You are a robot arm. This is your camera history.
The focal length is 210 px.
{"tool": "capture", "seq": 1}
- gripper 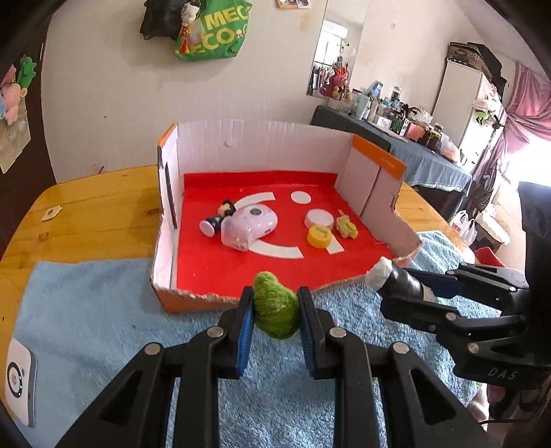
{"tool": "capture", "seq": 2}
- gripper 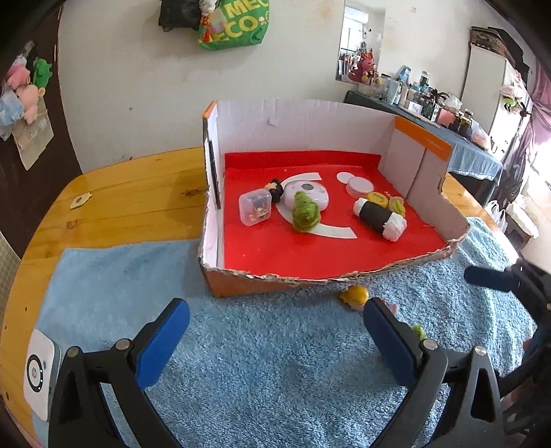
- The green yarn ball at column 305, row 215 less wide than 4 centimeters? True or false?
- true
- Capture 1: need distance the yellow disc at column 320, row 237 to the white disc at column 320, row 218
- 4.0 centimeters
